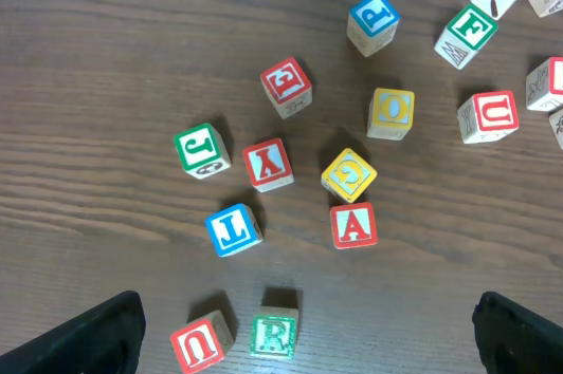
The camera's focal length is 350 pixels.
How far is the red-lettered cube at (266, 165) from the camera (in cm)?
25.6
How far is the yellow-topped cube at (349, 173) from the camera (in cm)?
24.9
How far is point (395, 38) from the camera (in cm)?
29.4
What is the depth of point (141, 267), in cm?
27.3
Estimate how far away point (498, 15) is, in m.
0.288
